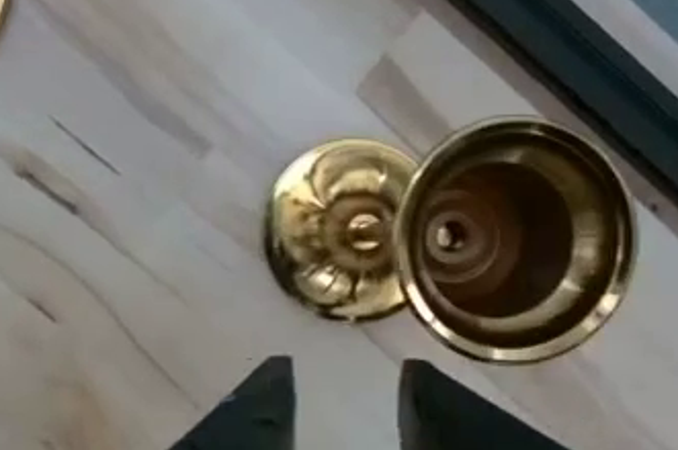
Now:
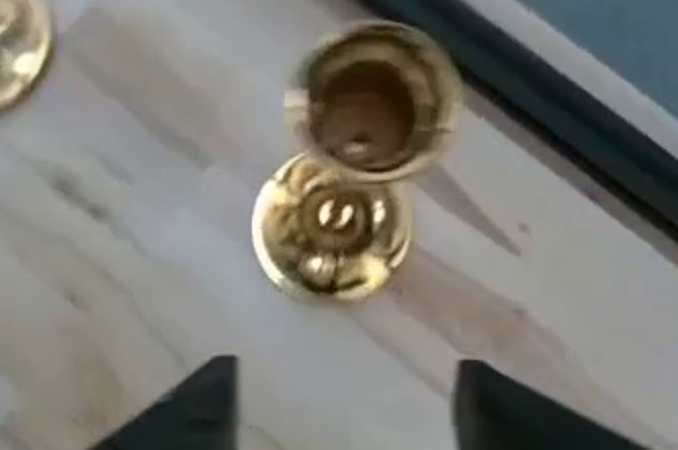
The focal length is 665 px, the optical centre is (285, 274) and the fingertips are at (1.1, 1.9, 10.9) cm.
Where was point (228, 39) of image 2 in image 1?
out of view
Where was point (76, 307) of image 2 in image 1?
[50, 319]
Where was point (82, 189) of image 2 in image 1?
[51, 175]
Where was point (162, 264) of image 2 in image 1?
[152, 270]
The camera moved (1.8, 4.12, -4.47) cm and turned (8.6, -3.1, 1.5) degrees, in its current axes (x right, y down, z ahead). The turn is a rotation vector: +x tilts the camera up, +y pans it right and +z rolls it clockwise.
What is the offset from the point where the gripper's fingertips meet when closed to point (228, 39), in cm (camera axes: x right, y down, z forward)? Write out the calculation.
Same point in image 1: out of view, so can't triangulate
Estimated depth ≈ 30.2 cm
Right of the camera = (x - centre x) × depth / focal length = (228 - 285) × 30.2 / 665 = -2.6 cm
Down from the camera = (y - centre y) × depth / focal length = (39 - 274) × 30.2 / 665 = -10.7 cm
Offset = (right, down, depth) - fingertips = (-2.6, -10.7, 30.2) - (1.1, 1.9, 10.9) = (-3.7, -12.6, 19.3) cm
Between the fingers? no
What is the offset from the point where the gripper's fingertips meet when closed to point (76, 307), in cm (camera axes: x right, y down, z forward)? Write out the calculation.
Same point in image 1: (50, 319)
Lens distortion: small
With the camera's turn undone = (50, 319) rotated by (-8.6, 3.1, -1.5) degrees = (88, 425)
Disparity in y = 425 - 307 = 118 px
Pixels from centre = 425 - 274 = 151 px
Depth = (focal length × move down - pixels from centre × move ahead) / disparity = (665 × 4.12 - 151 × (-4.47)) / 118 = (2739.8 - (-674.97)) / 118 = 3414.77 / 118 = 28.9 cm
Right of the camera = (x - centre x) × depth / focal length = (76 - 285) × 28.9 / 665 = -9.1 cm
Down from the camera = (y - centre y) × depth / focal length = (307 - 274) × 28.9 / 665 = 1.4 cm
Offset = (right, down, depth) - fingertips = (-9.1, 1.4, 28.9) - (1.1, 1.9, 10.9) = (-10.2, -0.5, 18.0) cm
Between the fingers? no
